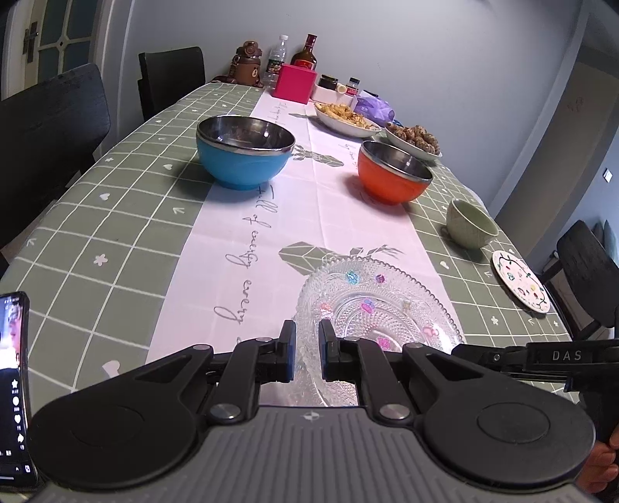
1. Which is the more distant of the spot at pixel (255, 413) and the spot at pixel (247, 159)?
spot at pixel (247, 159)
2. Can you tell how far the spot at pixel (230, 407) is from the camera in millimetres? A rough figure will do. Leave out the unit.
61
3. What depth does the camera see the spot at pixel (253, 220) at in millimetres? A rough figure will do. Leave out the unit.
317
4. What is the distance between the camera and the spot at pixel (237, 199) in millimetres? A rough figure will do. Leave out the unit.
340
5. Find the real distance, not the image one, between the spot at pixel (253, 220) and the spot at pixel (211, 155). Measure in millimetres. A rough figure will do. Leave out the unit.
91
